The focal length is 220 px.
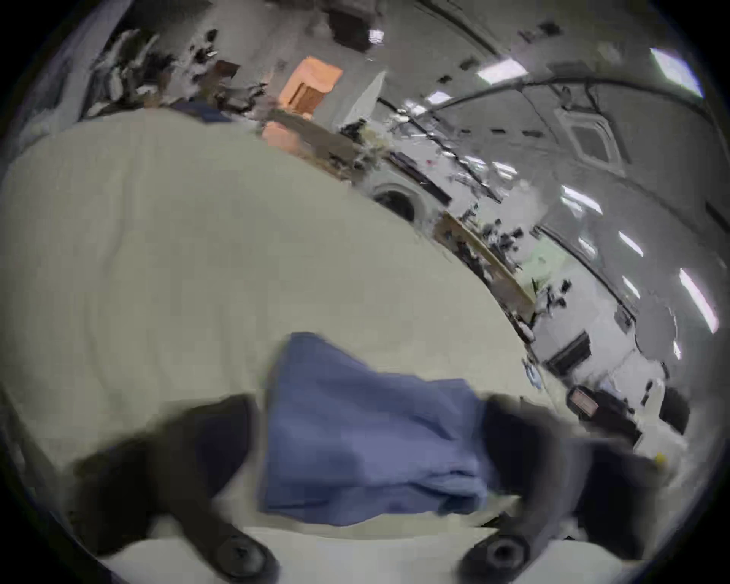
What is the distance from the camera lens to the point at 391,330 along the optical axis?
1.127ft

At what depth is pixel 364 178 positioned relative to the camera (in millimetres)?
1294

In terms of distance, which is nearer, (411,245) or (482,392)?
(482,392)

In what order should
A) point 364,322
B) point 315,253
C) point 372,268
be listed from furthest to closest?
point 372,268 → point 315,253 → point 364,322

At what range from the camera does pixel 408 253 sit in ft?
2.396

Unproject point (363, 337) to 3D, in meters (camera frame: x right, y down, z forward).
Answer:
(-0.003, 0.061, 0.290)

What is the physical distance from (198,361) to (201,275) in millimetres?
104

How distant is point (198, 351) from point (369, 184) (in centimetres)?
139.0

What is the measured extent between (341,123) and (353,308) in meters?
6.344

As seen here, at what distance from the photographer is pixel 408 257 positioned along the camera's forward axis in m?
0.690

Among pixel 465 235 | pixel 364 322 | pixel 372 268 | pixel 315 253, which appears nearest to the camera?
pixel 364 322

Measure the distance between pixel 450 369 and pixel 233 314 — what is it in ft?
1.167

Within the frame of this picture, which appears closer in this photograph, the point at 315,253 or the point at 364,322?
the point at 364,322

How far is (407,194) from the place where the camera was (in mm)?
1330

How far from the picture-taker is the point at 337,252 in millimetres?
425

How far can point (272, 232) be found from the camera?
0.337 meters

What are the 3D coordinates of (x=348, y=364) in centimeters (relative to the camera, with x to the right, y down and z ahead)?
(-1.9, 7.8, 22.6)

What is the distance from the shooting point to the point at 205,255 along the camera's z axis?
21.5 centimetres

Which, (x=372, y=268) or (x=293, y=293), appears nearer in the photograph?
(x=293, y=293)

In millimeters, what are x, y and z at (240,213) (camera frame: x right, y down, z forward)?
(-215, -137, 319)

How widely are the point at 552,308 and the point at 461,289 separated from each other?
3674mm

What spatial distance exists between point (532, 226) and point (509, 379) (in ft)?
24.224

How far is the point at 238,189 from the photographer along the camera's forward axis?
0.371 m
